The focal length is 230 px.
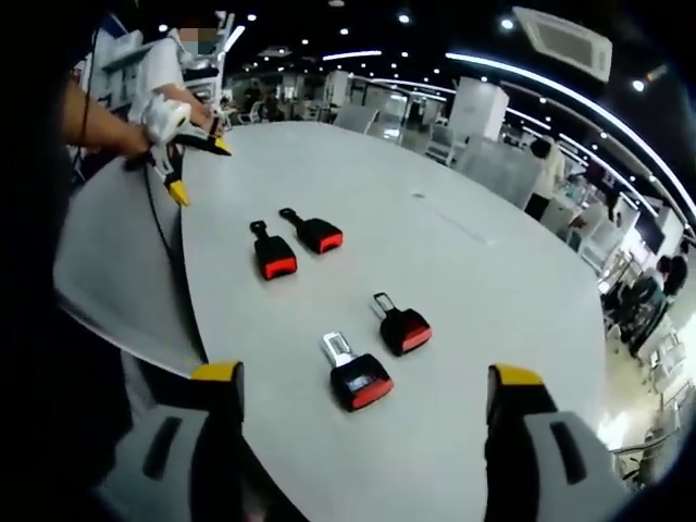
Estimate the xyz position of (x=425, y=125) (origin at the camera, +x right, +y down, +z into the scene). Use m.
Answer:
(1.695, -3.419, 4.645)

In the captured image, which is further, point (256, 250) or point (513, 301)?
point (513, 301)

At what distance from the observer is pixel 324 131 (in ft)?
4.151

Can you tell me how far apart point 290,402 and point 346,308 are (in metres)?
0.137

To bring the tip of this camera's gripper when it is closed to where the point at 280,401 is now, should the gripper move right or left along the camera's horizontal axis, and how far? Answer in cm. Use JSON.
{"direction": "left", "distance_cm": 7.6}

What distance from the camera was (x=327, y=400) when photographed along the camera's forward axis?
19.5 centimetres

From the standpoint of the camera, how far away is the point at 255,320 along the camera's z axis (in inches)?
9.73

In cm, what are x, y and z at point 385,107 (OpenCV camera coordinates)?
(76.2, -408.4, 484.0)

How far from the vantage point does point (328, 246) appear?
1.172 ft

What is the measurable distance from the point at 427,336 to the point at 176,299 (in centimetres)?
33.6

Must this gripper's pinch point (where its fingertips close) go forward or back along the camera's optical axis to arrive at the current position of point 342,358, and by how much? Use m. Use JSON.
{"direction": "forward", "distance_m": 0.107}

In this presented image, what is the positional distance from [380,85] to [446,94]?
182.9cm

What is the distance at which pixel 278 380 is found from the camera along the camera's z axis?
7.90 inches

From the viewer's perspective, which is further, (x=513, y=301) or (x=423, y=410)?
(x=513, y=301)

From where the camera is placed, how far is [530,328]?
0.306 meters

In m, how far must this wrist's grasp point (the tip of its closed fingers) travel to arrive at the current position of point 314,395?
0.105

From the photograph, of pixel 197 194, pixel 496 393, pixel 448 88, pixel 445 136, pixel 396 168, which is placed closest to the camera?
pixel 496 393

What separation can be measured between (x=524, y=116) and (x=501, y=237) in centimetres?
652.2

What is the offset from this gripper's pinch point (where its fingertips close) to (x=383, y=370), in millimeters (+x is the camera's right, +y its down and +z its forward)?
(23, 39, 82)

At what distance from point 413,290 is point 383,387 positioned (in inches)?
6.55

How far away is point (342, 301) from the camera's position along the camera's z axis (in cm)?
29.3

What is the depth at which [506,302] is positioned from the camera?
34.7 cm

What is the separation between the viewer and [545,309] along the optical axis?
351 mm

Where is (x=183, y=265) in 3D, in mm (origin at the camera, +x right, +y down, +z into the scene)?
(-277, -1, 295)

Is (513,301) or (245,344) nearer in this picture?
(245,344)

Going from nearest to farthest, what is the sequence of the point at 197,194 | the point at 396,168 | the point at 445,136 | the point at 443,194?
the point at 197,194, the point at 443,194, the point at 396,168, the point at 445,136

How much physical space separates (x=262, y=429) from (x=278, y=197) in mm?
452
